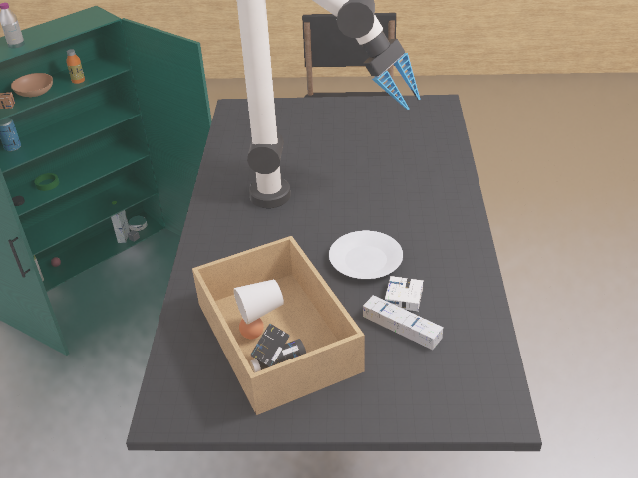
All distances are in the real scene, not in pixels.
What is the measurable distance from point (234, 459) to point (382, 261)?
3.368 ft

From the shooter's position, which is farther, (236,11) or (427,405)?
(236,11)

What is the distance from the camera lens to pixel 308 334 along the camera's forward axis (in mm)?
1753

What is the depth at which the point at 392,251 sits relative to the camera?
195.8 cm

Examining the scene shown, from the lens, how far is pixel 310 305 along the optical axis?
1827 millimetres

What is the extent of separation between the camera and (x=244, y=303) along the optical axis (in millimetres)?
1652

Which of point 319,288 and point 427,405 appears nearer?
point 427,405

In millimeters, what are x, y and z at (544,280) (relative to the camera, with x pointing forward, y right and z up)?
(3172, 964, -177)

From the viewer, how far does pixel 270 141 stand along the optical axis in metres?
2.03

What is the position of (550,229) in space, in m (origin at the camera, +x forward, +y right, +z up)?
(3.433, 1.072, 0.044)

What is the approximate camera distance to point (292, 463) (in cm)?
252.2

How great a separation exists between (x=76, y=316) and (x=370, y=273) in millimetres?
1680

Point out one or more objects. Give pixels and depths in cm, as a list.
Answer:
- box (404, 293): 181.2 cm
- ball (251, 329): 171.1 cm

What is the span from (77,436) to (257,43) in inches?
62.85

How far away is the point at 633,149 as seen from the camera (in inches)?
154.20

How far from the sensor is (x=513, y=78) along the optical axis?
4.58 metres

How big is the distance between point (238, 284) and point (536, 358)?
57.88 inches

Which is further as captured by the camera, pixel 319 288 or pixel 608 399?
pixel 608 399
